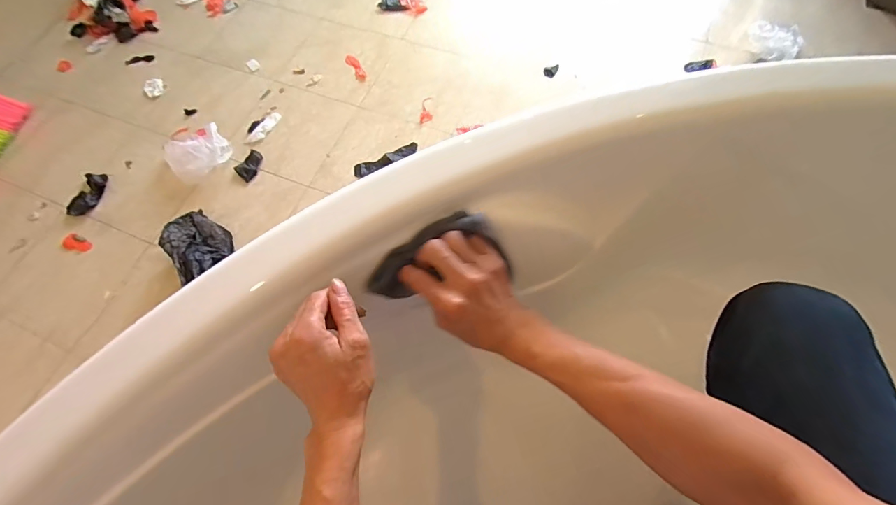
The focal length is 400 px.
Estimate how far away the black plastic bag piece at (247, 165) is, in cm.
109.7
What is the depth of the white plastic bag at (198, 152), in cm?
109.8
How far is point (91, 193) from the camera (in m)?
1.072
